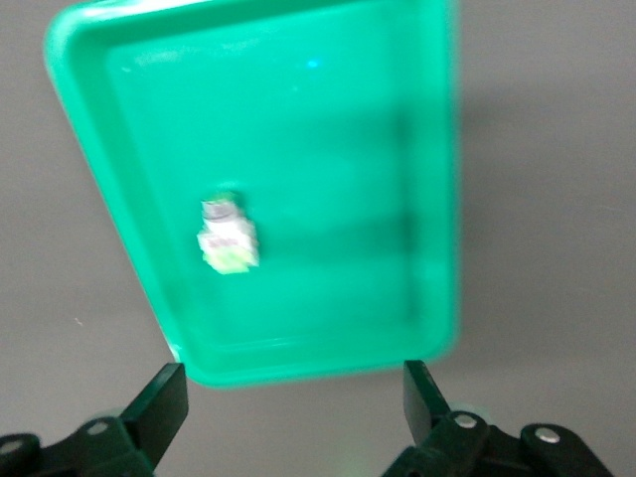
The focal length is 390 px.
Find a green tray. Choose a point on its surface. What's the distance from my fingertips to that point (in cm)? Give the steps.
Where the fingertips would meet: at (296, 388), depth ≈ 16.4 cm
Green tray: at (308, 108), depth ≈ 29.2 cm
Ahead = object depth − fingertip depth = 29.2 − 16.4 = 12.8 cm
Right of the fingertips ≈ 0.1 cm
Down from the fingertips ≈ -16.4 cm
Distance = √(ahead² + right² + down²) = √(12.8² + 0.1² + (-16.4)²) = 20.8 cm
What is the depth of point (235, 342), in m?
0.394
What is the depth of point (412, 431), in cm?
13.7
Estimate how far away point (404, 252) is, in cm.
34.7
